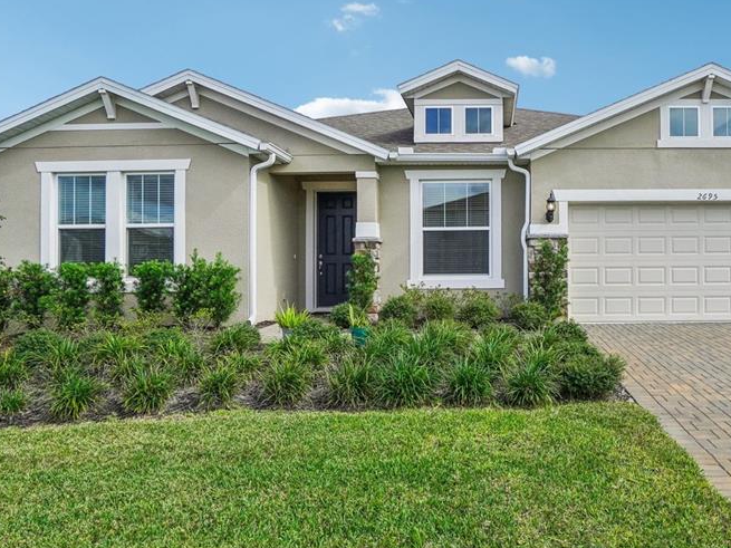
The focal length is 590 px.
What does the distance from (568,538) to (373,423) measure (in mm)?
2337

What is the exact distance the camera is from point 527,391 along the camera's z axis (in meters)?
5.60

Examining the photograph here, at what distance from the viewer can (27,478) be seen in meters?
4.29

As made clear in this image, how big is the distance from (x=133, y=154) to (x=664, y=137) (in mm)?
9915

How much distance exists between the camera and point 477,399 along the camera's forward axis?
5.69 meters

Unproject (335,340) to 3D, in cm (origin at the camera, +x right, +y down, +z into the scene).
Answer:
(-35, 83, 741)

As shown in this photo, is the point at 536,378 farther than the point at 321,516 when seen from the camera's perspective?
Yes

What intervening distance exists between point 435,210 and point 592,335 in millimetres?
4006

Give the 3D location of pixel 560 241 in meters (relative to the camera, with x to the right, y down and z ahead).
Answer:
(3.77, -0.63, 11.00)

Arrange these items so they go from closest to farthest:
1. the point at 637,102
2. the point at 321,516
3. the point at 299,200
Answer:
the point at 321,516
the point at 637,102
the point at 299,200

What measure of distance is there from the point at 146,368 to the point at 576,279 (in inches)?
315

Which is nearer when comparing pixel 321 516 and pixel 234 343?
pixel 321 516

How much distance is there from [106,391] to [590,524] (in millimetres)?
5033

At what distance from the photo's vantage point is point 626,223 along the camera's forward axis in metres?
11.1

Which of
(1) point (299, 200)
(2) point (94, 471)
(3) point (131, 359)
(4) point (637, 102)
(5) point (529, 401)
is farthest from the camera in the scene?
(1) point (299, 200)

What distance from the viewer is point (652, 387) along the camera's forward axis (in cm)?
612

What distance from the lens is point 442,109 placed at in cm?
1251

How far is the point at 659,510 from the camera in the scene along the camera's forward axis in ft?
10.5

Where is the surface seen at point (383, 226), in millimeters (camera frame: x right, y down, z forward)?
(395, -971, 11962)

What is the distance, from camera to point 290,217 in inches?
503

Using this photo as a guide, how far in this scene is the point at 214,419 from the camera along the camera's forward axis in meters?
5.52

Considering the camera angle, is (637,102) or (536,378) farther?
(637,102)

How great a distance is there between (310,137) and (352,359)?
6267 mm
